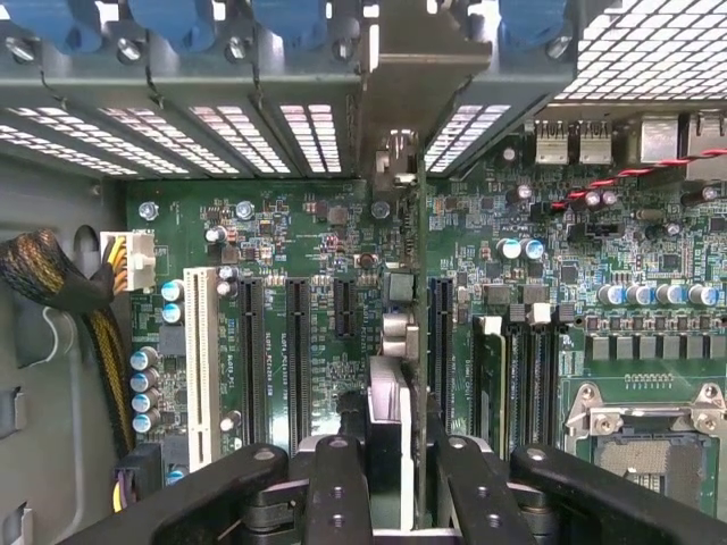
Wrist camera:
more remote of the green motherboard at (568,283) and the thin dark gpu card at (419,341):
The green motherboard
point (487,270) or point (160,164) in front:
Point (160,164)
point (558,202) observed depth:
0.18 m
straight-line distance the thin dark gpu card at (419,341) to the green motherboard at (568,283):
0.11 m
front-most of point (436,464), point (470,265):
Point (436,464)
point (487,390) depth estimate:
0.18 m
camera range to point (356,107):
0.10 m
